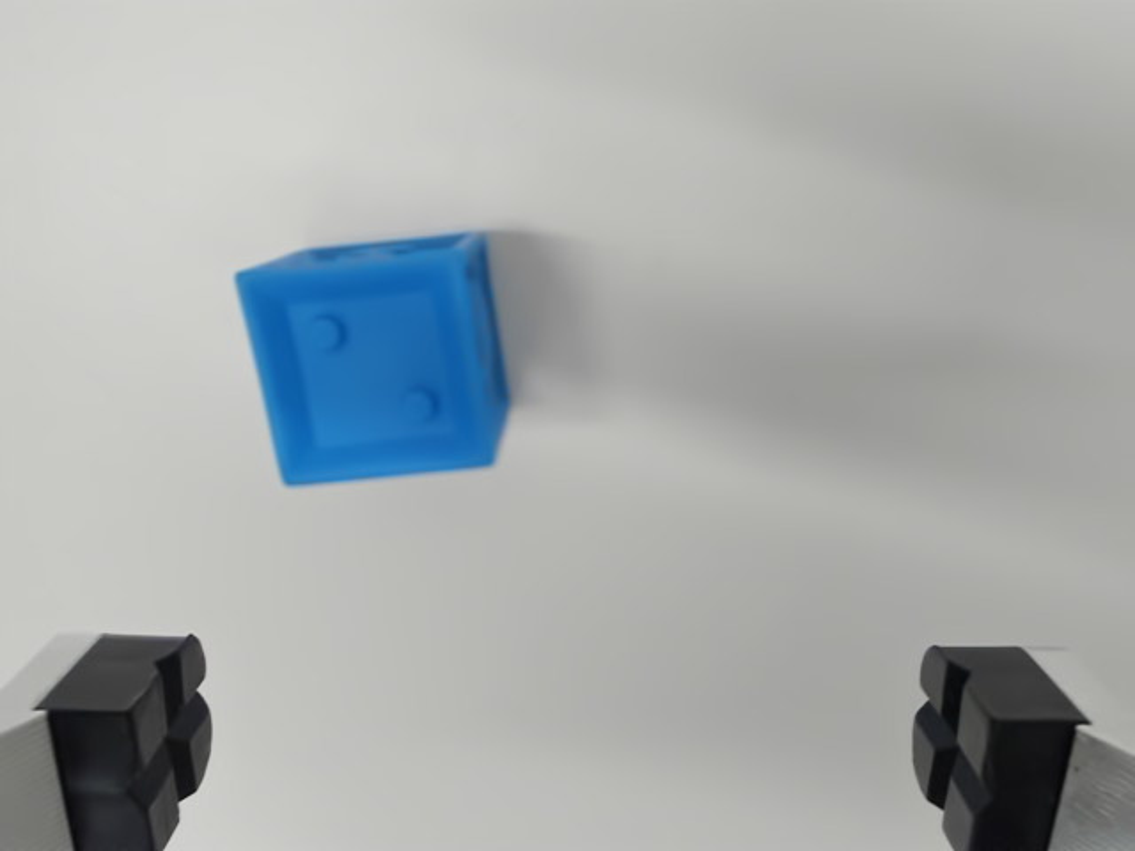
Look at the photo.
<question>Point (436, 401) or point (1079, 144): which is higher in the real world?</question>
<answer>point (436, 401)</answer>
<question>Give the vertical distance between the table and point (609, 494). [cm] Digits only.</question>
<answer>0.0</answer>
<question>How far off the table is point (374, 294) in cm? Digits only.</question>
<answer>4.9</answer>
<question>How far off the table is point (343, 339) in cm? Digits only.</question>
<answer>5.0</answer>
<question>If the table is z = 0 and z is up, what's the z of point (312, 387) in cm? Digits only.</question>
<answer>5.0</answer>
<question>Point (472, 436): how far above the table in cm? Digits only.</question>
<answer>5.2</answer>
